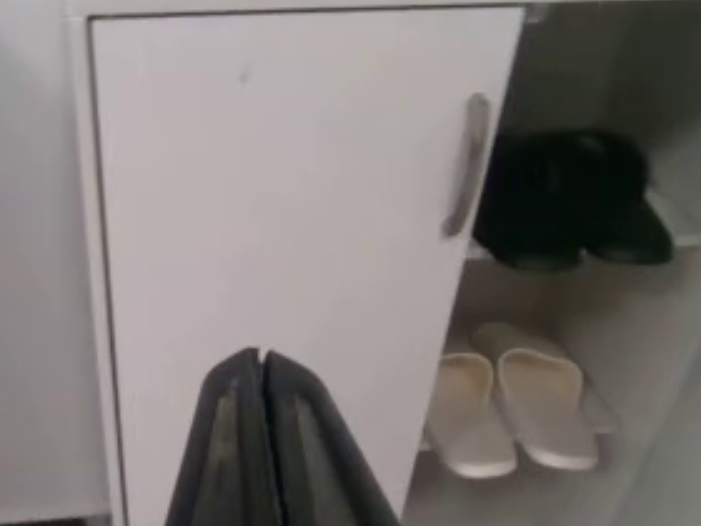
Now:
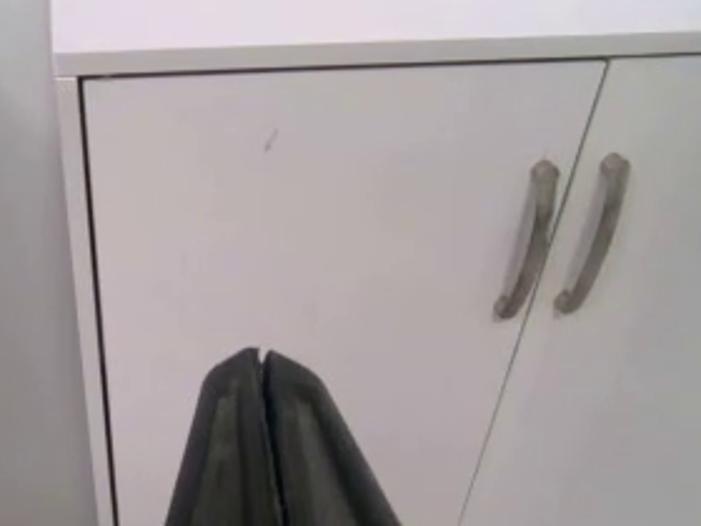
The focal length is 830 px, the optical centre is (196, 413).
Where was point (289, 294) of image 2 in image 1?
[263, 210]
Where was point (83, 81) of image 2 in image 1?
[92, 21]
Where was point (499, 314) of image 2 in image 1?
[446, 232]
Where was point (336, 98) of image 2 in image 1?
[298, 38]
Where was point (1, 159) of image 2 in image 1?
[18, 116]
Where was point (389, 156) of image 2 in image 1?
[344, 89]
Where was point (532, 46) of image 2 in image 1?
out of view
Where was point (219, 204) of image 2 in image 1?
[203, 128]
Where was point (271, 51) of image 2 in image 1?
out of view
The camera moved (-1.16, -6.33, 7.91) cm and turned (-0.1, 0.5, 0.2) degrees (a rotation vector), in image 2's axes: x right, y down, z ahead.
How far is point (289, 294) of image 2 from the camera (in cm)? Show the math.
Same point in image 1: (263, 210)
Lens distortion: small
Corrected for the turn = (263, 210) rotated by (0.1, -0.5, -0.2) degrees = (255, 208)
Shift in y = 208 - 294 = -86 px
Pixels from centre = 208 - 413 = -205 px
Depth = (focal length · move down - pixels from centre · move ahead) / shift = (830 · (-6.33) - (-205) · 7.91) / (-86) = (-5253.9 - (-1621.55)) / (-86) = -3632.35 / (-86) = 42.2 cm
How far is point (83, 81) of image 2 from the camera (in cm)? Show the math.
Same point in image 1: (92, 21)
Lens distortion: small
Corrected for the turn = (92, 21) rotated by (0.1, -0.5, -0.2) degrees = (83, 19)
Shift in y = 19 - 81 = -62 px
Pixels from centre = 19 - 413 = -394 px
Depth = (focal length · move down - pixels from centre · move ahead) / shift = (830 · (-6.33) - (-394) · 7.91) / (-62) = (-5253.9 - (-3116.54)) / (-62) = -2137.36 / (-62) = 34.5 cm
